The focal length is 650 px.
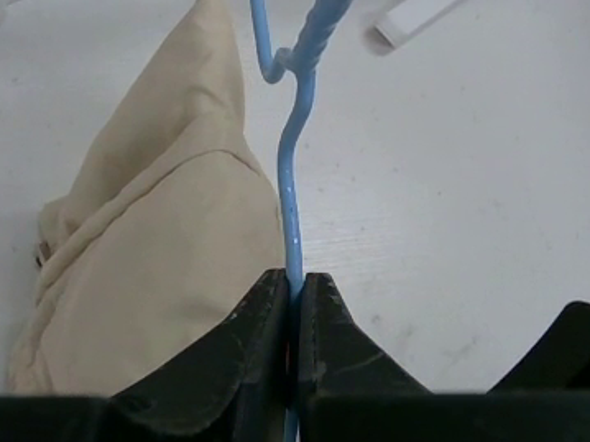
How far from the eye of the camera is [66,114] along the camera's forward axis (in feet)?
1.638

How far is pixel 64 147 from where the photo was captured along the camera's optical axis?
492mm

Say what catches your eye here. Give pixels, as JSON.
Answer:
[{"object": "thin hanger", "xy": [291, 140]}, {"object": "trousers", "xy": [156, 240]}]

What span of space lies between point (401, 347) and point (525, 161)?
23.4 centimetres

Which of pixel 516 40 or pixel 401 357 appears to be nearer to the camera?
pixel 401 357

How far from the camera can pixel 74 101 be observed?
1.652 ft

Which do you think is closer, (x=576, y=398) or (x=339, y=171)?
(x=576, y=398)

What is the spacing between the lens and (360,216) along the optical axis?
0.552 m

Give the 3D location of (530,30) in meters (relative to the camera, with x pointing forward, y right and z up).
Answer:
(0.675, 0.253, 0.206)

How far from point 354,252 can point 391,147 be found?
0.108 m

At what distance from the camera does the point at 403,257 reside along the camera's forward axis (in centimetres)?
55.4

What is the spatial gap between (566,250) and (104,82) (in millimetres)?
447

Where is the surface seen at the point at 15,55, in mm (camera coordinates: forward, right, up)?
(499, -212, 127)

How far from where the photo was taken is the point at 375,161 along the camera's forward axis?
571mm

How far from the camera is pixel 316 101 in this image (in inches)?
22.40

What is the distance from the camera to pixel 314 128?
0.561 m

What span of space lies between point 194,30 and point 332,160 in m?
0.240

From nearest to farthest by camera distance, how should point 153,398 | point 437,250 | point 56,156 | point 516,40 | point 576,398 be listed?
point 576,398
point 153,398
point 56,156
point 437,250
point 516,40
